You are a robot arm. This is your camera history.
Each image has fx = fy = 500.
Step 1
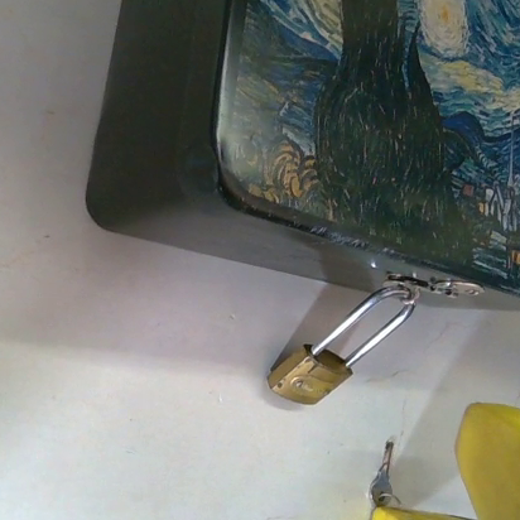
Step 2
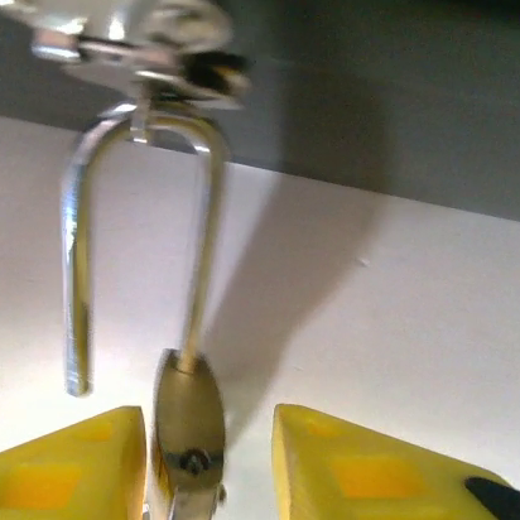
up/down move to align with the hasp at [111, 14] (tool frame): up: 0.071 metres
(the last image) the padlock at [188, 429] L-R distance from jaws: left: 0.003 metres
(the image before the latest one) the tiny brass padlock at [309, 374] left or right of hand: right
